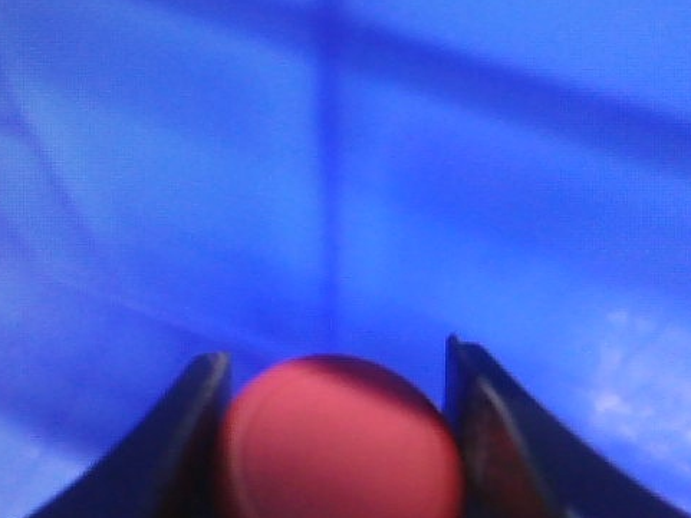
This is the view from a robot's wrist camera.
How far off is the point at (137, 105) from whoever took this picture? Round it. I'd say 12 cm.
How far do you reckon the crate @ (331, 98) is from the point at (81, 201)? Round it. Close to 8 cm.
The crate @ (331, 98) — depth? Round it. It's about 10 cm away.
Camera-to-red button @ (336, 465) range? Round it. Roughly 10 cm from the viewpoint.
Is the distance from the camera to the point at (506, 355) smaller than the distance from the camera to the point at (295, 413)? (Y/N) N
Distance of the point at (300, 96) from the lens? Round it. Somewhere near 10 cm.
Which sits in front relative to the camera, the point at (555, 395) or the point at (654, 342)? The point at (654, 342), I think.
